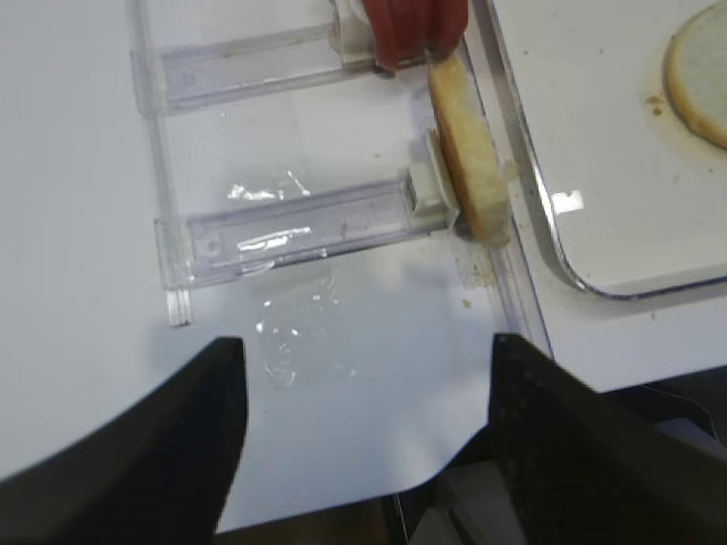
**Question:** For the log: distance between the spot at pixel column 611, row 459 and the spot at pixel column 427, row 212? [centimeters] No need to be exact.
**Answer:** about 21 cm

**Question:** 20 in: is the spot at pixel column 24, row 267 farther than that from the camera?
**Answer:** no

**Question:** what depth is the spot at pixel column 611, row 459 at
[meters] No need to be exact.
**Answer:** about 0.07 m

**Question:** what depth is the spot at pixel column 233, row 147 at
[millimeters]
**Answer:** about 311 mm

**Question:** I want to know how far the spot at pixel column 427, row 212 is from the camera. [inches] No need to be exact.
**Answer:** about 11 in

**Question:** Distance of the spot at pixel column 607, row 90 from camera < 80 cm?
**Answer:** yes

